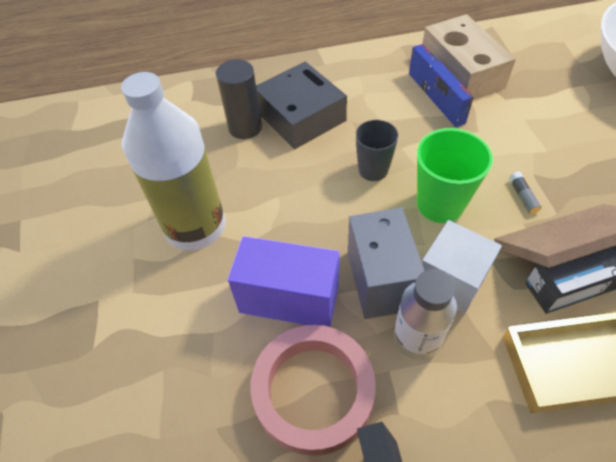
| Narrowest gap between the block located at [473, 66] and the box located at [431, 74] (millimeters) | 18 |
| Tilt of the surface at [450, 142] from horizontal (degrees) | 82 |
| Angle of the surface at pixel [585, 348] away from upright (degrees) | 90 |
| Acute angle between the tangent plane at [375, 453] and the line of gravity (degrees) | 77 |
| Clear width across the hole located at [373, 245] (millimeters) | 9 |
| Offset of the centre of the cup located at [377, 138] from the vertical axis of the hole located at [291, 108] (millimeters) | 114 |
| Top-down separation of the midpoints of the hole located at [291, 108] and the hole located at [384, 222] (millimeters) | 208 |
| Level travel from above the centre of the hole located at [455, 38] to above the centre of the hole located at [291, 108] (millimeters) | 241 |
